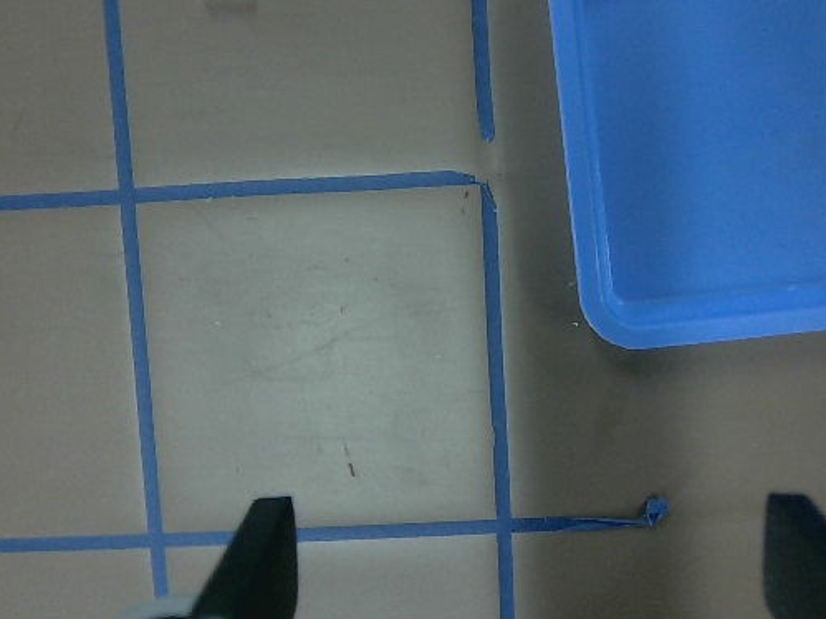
In the camera picture, the vertical way to aim at the tray near [777, 67] is up.
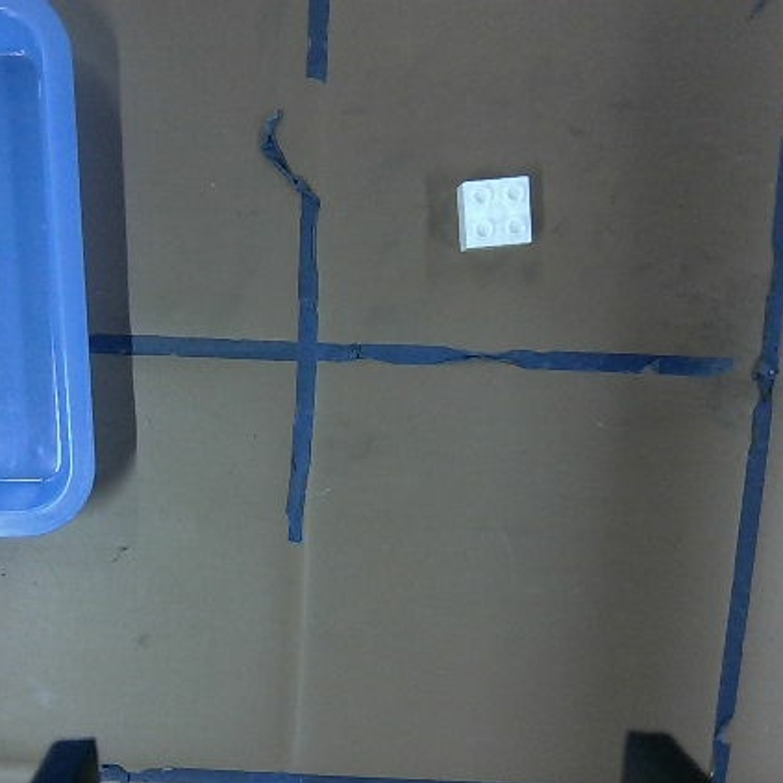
In the camera picture, the vertical way to aim at the white block near [493, 204] is up.
